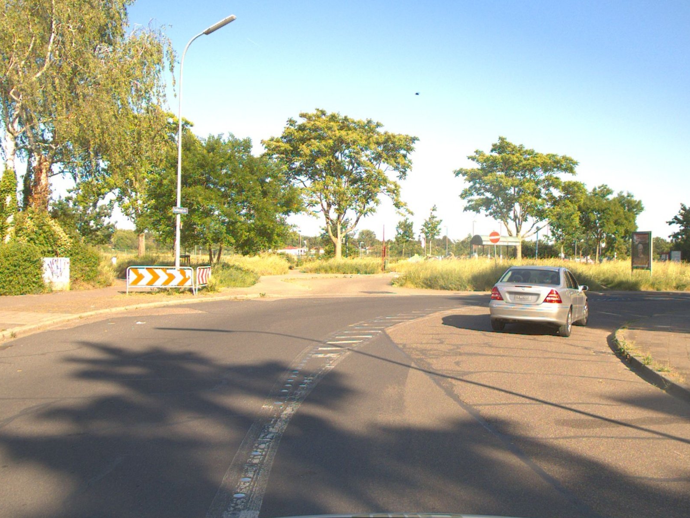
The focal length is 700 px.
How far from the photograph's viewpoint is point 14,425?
6.38m

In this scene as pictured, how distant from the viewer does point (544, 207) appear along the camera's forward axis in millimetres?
63829

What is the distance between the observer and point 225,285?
2896cm

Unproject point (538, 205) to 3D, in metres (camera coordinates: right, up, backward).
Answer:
(19.19, 5.04, -68.34)

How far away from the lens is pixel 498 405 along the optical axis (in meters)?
7.39

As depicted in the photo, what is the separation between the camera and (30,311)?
1723cm

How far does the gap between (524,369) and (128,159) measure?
72.4 ft

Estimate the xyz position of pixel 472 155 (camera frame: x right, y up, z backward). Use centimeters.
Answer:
(1184, 923, -6459)

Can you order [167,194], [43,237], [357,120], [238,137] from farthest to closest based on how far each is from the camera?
[357,120] > [238,137] > [167,194] > [43,237]

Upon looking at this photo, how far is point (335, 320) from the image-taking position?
656 inches

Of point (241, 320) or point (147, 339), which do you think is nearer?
point (147, 339)

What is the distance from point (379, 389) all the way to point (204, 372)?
2.45 m

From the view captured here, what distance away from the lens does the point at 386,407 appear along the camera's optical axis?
283 inches

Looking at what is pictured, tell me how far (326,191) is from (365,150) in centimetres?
647

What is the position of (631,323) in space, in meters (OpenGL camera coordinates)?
(6.98, -1.50, -16.69)

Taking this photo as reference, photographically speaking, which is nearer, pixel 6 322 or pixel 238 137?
pixel 6 322

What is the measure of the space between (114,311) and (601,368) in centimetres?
1315

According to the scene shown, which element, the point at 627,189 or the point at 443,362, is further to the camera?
the point at 627,189

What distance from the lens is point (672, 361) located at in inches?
398

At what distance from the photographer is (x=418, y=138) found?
52.0m

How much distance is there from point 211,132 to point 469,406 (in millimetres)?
27707

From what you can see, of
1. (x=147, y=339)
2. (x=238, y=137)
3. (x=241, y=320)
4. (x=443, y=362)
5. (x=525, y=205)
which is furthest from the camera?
(x=525, y=205)

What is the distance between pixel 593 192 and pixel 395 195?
2561 cm
